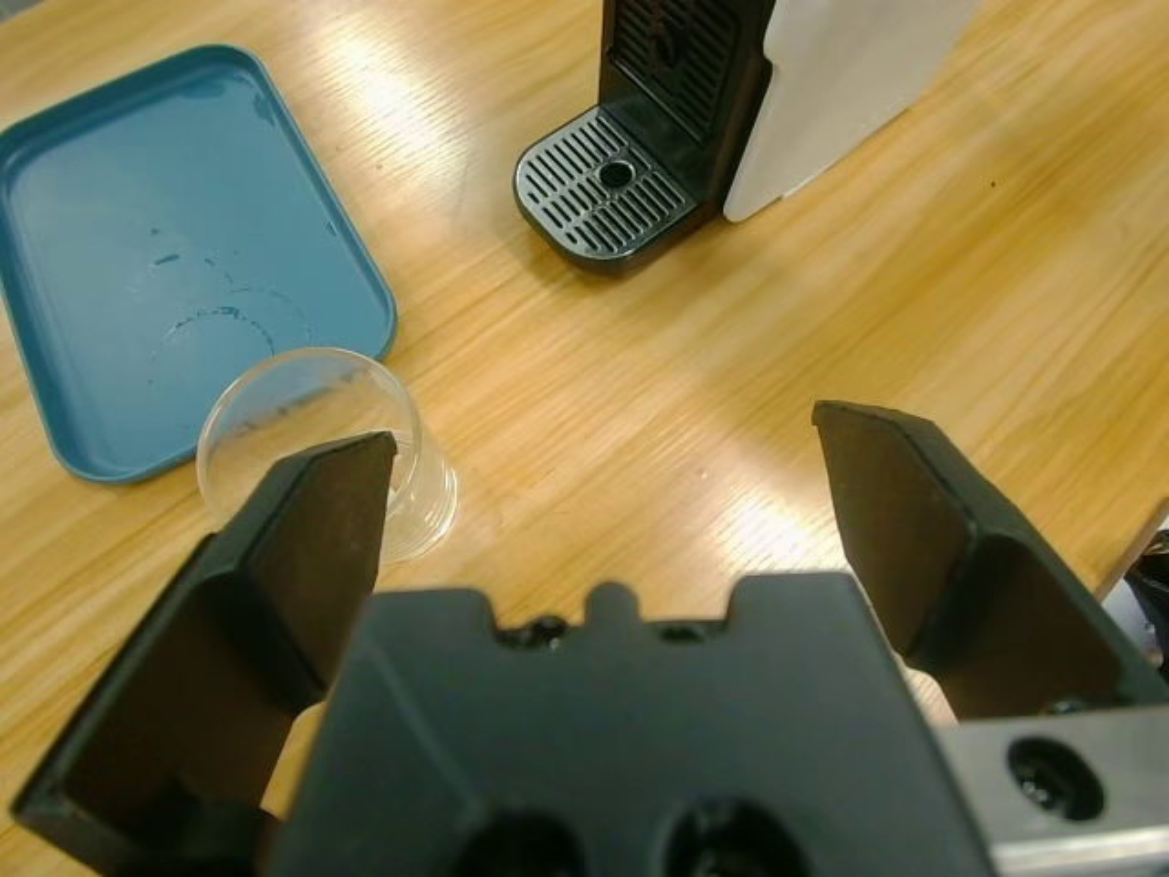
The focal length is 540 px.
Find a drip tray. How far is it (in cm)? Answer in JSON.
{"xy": [594, 192], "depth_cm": 28.5}
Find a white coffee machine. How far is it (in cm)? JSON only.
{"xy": [733, 99], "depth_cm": 23.0}
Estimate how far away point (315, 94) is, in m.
0.320
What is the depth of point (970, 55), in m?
0.367
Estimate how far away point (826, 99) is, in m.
0.258
